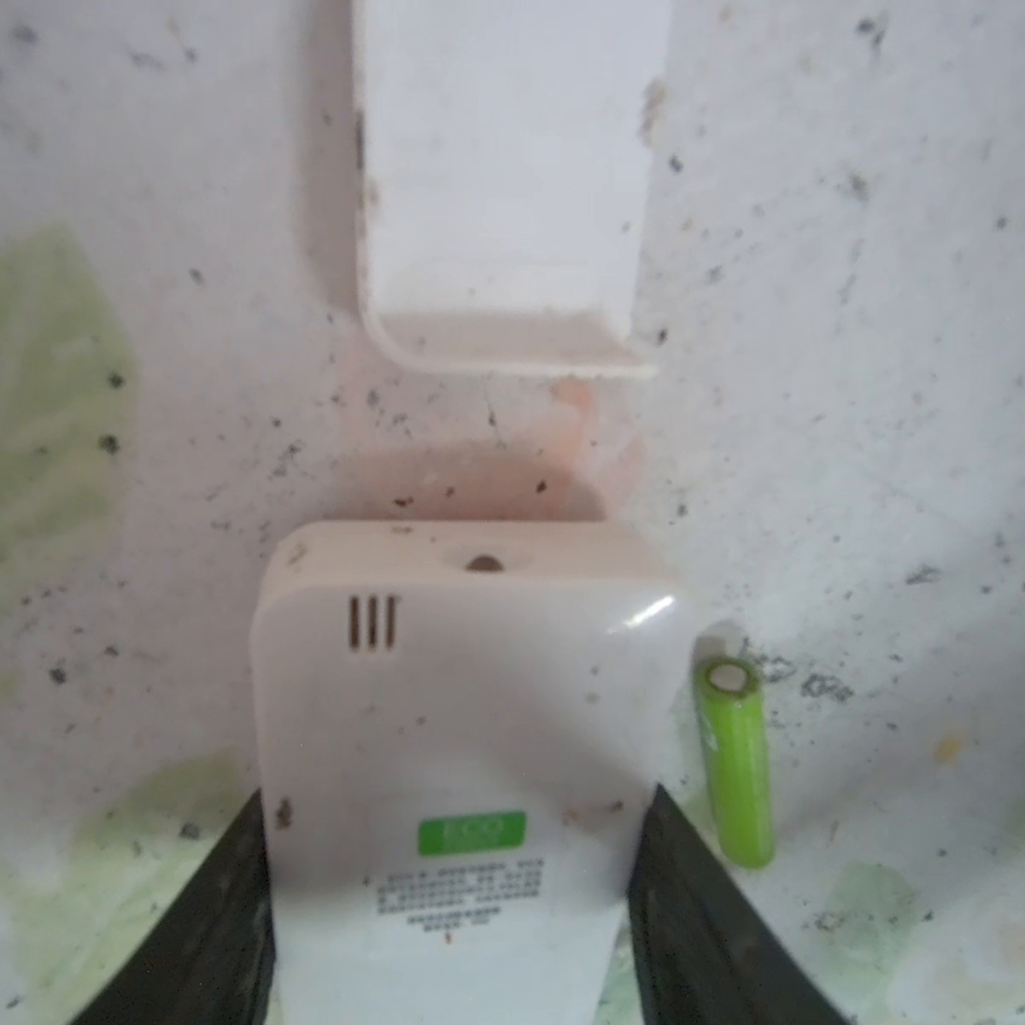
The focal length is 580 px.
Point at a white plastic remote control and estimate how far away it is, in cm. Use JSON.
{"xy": [463, 699], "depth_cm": 6.9}
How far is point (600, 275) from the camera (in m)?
0.074
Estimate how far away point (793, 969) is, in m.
0.062
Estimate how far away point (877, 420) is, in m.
0.093
